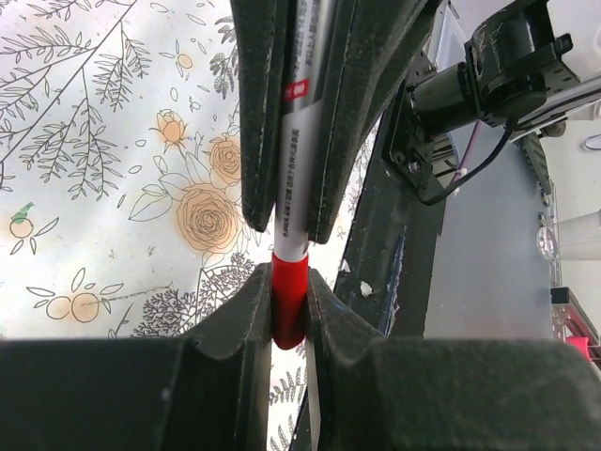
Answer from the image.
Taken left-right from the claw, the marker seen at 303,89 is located 0.004 metres to the right.
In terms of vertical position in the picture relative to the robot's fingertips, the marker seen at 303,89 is further up.
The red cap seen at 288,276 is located 0.041 metres from the end effector's fingertips.
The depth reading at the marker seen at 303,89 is 0.075 metres.
